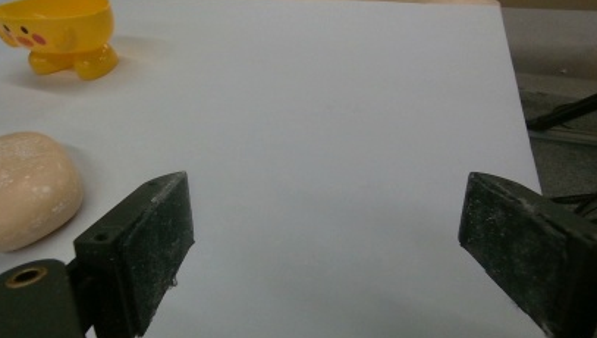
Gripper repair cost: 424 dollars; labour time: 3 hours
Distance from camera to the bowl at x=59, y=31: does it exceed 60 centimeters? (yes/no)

no

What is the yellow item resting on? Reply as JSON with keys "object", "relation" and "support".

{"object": "yellow item", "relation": "on", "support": "white table"}

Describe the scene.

A white tabletop is seen between two dark gripper jaws. On the left are a rounded beige object with a pale, dusty surface and part of a yellow bowl with feet and a face. Dark cables are visible off the table's right side.

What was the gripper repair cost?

424 dollars

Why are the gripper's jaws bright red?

They aren't; they're black or dark grey.

